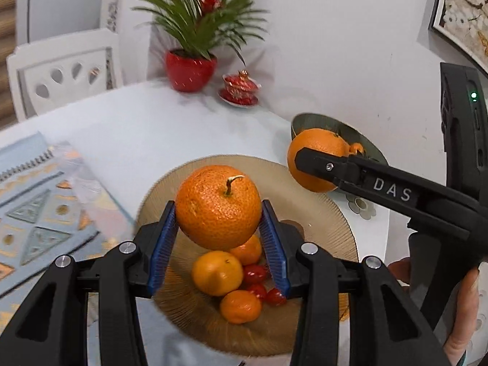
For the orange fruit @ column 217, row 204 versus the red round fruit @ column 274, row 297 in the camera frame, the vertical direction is up.
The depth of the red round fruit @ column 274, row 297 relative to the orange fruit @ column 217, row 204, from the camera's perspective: farther.
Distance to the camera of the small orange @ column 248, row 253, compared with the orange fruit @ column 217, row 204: farther.
